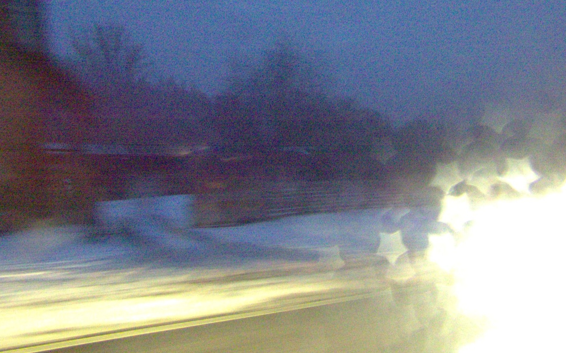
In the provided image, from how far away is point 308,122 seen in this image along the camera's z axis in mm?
26871

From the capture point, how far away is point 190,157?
182ft

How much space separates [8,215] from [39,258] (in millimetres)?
4617

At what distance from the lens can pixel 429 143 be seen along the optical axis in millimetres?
26199

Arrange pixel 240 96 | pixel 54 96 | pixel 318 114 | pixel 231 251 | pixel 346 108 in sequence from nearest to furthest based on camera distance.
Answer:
pixel 231 251, pixel 54 96, pixel 240 96, pixel 318 114, pixel 346 108

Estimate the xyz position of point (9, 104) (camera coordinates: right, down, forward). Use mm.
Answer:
(-7101, -1817, 11237)

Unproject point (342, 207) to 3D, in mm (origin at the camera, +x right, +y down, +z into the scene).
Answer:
(2690, 1342, 17560)

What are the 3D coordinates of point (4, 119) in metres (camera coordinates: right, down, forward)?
(-7.09, -1.39, 11.00)

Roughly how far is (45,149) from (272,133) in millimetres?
13270

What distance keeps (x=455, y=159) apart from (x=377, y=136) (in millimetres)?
19437

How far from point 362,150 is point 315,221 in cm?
3514

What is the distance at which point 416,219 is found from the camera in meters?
11.9

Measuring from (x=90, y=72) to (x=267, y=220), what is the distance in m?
7.52

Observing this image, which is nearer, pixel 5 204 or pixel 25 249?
pixel 25 249

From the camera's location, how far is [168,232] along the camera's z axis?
1274 cm

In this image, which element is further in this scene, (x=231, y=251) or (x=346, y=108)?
(x=346, y=108)

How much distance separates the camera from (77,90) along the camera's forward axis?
11.9 m

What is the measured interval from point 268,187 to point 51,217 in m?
7.63

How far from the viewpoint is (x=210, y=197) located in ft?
51.9

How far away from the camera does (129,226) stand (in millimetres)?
15697

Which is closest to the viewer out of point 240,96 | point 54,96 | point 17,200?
point 17,200

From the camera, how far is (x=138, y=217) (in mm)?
19416
